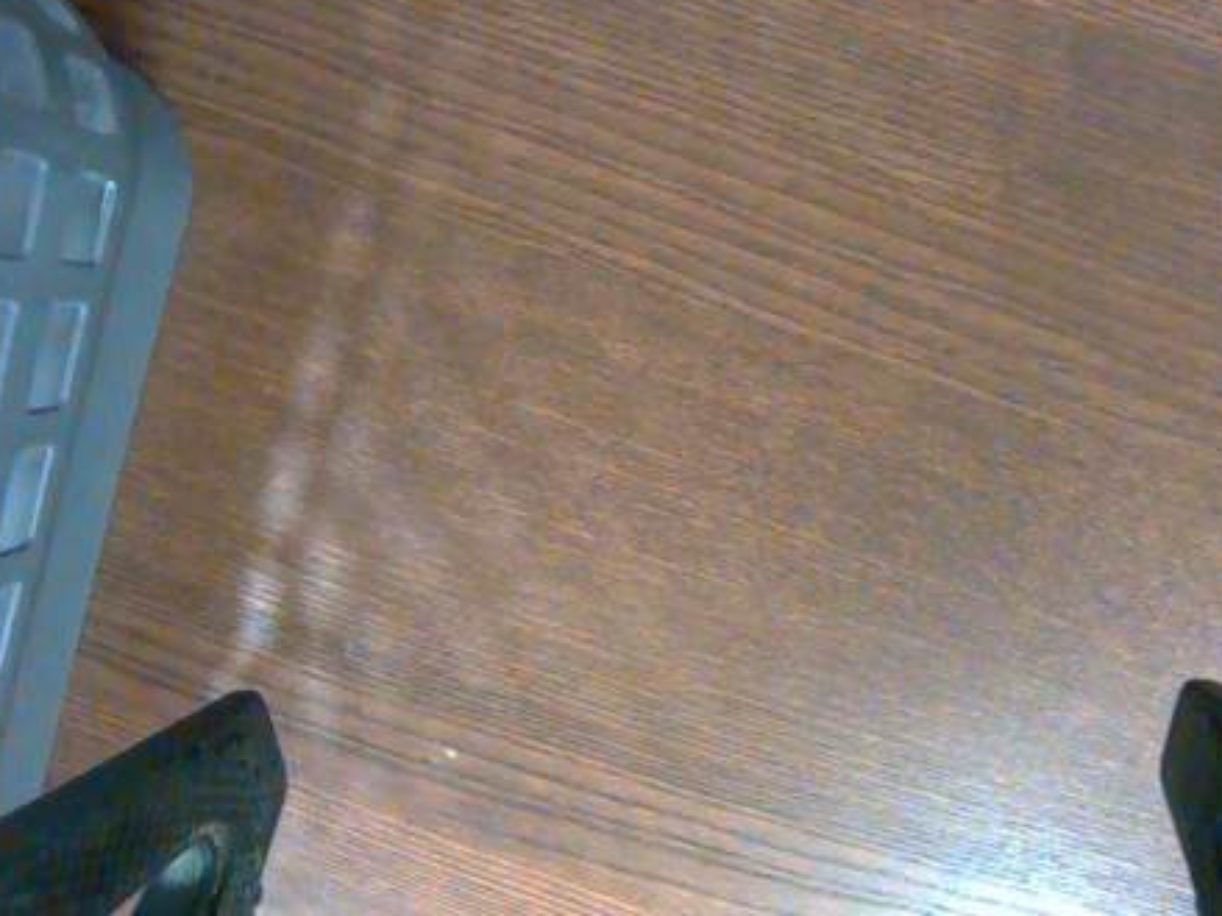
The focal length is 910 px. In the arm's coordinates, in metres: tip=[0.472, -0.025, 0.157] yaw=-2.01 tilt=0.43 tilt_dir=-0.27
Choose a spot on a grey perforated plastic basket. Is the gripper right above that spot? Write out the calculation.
Grey perforated plastic basket: pixel (12, 162)
Going straight down, the gripper lands at: (767, 514)
Offset right in the image ~ -0.154 m
Offset up in the image ~ 0.081 m
Image right, in the arm's axes = (cos(yaw), sin(yaw)) = (cos(-2.01), sin(-2.01)) = (-0.425, -0.905)
Image up, in the arm's axes = (-sin(yaw), cos(yaw)) = (0.905, -0.425)
Move = offset right * image right + offset up * image up = -0.154 * (-0.425, -0.905) + 0.081 * (0.905, -0.425) = (0.139, 0.105) m
Goal = tip + move = (0.472, -0.025) + (0.139, 0.105) = (0.611, 0.080) m
Length of the move = sqrt(0.139**2 + 0.105**2) = 0.174 m
Lined up (within 0.02 m)? 0.174 >= 0.02, so no
